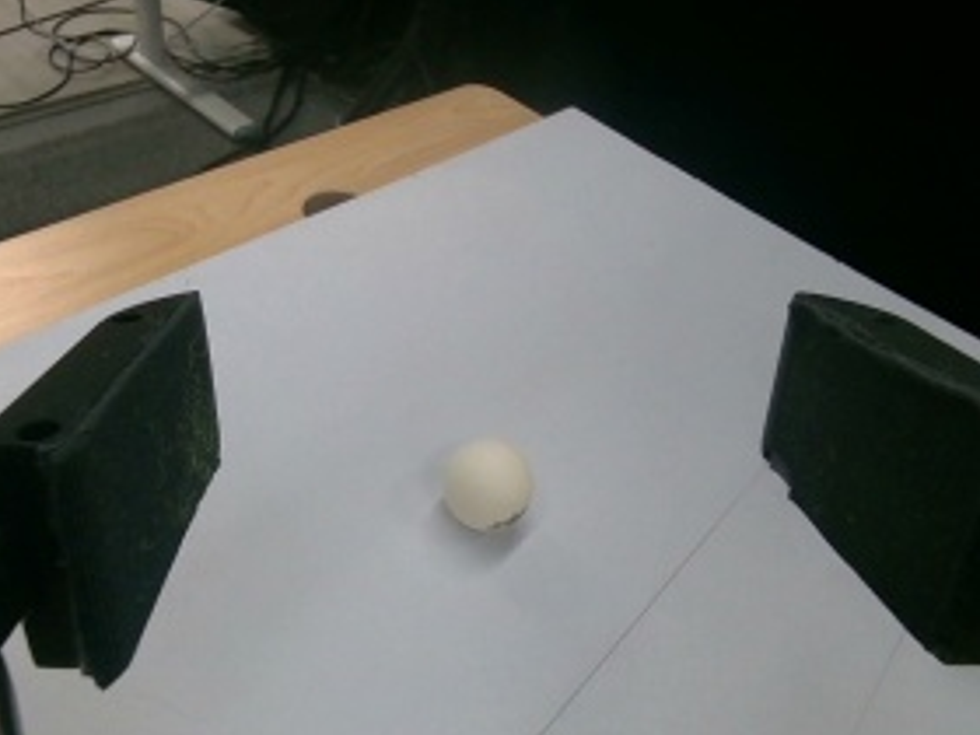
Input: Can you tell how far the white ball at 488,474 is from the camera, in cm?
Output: 32.0 centimetres
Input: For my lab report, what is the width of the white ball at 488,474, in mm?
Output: 38 millimetres
